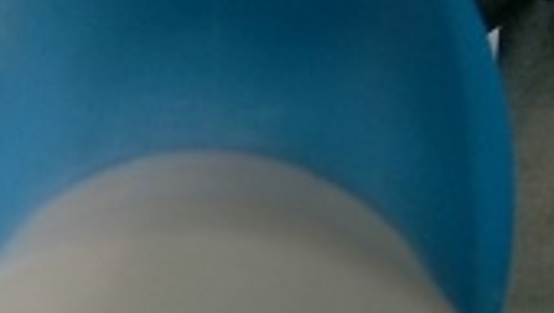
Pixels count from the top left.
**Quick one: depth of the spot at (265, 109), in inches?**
That's 2.7 in.

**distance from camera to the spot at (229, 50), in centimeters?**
It's 6.7 cm away.

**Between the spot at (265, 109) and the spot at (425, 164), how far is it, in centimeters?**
Approximately 2.6 cm.

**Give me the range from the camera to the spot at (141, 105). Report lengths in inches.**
Around 2.6 in.

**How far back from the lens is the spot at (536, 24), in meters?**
Close to 0.379 m.

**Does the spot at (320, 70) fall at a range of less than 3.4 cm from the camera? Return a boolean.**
False

